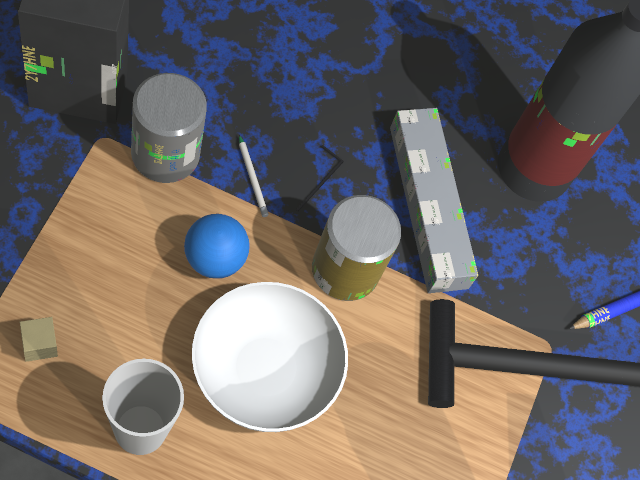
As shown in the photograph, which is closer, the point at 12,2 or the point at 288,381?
the point at 288,381

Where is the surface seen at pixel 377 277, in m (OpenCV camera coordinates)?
(0.059, 0.038, 1.222)

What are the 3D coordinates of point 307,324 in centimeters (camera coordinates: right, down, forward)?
(-1.3, 8.7, 122.9)

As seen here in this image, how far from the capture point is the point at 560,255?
1.328 m

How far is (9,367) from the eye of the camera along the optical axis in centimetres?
117.7

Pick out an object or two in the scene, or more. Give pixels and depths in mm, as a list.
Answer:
- bowl [269, 357]: 1219 mm
- hex key [324, 180]: 1316 mm

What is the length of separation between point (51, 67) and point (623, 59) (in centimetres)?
56.6

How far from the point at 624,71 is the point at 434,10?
1.195ft

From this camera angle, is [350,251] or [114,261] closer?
[350,251]

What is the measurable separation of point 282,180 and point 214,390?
0.843 feet

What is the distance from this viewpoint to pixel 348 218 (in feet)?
3.870

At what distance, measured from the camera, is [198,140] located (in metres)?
1.235

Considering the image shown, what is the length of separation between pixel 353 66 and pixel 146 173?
283 millimetres

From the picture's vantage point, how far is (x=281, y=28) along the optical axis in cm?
139.3

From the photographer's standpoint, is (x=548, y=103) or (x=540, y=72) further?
(x=540, y=72)

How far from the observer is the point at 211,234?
1.198m

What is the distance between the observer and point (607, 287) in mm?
1321

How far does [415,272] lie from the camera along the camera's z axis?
4.235ft
